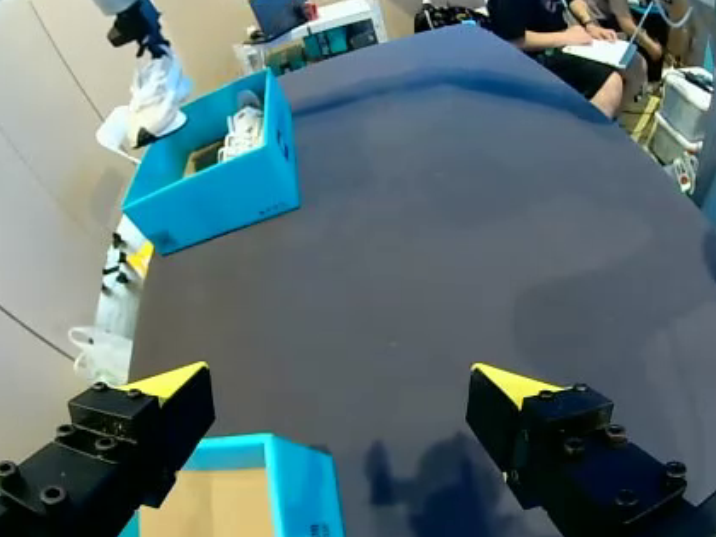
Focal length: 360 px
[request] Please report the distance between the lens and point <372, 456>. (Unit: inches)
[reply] approx. 14.1 in
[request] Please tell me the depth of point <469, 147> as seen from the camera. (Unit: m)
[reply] approx. 0.600 m
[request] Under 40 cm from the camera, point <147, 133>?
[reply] nope
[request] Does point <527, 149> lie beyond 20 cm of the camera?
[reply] yep
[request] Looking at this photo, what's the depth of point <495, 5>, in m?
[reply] approx. 1.103 m
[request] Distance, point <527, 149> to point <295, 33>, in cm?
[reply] approx. 154.6 cm
